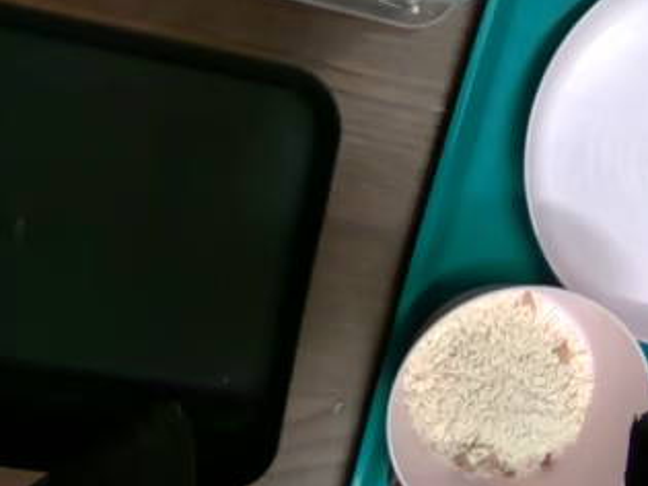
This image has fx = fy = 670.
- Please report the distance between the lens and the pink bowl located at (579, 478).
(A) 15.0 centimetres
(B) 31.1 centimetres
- B
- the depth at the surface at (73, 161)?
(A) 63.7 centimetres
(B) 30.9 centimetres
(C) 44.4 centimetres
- B
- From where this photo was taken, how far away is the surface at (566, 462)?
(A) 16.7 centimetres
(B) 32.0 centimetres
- B
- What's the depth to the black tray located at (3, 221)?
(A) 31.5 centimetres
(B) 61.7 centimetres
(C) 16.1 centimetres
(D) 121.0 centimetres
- A
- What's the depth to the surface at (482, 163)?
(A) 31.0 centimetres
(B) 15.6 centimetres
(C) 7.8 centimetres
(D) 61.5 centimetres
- A
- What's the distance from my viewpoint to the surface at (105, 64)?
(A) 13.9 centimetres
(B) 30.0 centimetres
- B
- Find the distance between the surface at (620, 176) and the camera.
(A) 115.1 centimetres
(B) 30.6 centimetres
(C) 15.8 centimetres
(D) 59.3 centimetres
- B
